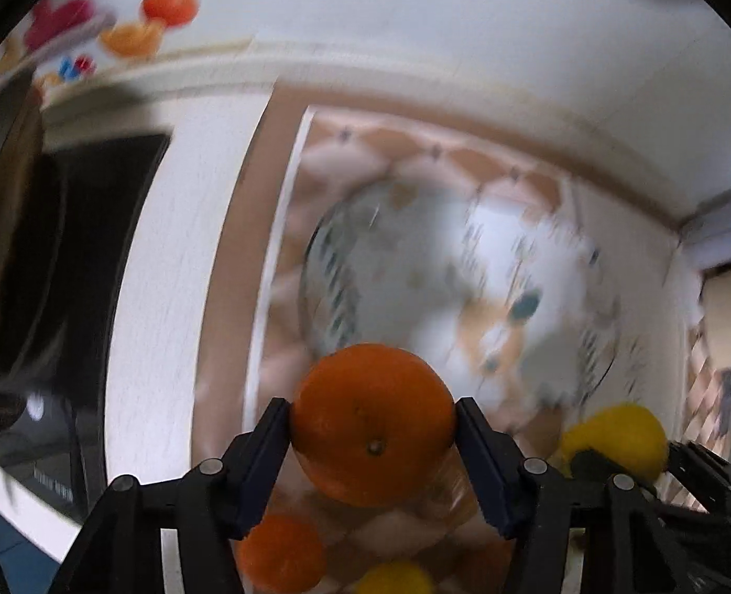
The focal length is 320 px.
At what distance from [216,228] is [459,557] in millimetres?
353

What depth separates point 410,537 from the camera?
0.668 ft

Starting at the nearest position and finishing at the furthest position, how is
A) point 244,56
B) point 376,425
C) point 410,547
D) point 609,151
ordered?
point 376,425 → point 410,547 → point 244,56 → point 609,151

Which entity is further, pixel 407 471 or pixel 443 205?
pixel 443 205

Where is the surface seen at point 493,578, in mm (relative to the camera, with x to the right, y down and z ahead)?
(97, 212, 158)

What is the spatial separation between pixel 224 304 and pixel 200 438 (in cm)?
10.7

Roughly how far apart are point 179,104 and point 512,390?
0.449 m

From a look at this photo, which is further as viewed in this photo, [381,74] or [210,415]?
[381,74]

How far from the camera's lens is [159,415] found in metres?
0.206

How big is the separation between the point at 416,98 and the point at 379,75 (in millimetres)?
47

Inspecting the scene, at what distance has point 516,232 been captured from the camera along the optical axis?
0.864 feet

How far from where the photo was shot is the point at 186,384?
0.215 metres

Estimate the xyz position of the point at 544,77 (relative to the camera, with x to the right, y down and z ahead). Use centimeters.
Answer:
(16.9, -21.5, 21.9)

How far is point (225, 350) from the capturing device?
22.4 cm

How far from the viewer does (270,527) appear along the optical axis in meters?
0.165

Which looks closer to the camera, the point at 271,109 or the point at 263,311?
the point at 263,311

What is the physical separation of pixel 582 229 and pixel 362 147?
25.1cm

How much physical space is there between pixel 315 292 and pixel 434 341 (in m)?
0.095

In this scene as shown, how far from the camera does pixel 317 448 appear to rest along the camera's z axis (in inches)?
3.70

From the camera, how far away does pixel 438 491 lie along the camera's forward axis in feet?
0.708

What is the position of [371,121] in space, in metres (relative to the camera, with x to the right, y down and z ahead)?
(0.005, -0.177, 0.288)

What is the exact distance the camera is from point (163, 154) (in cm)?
25.7

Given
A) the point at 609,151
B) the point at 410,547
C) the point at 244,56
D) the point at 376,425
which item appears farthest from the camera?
the point at 609,151
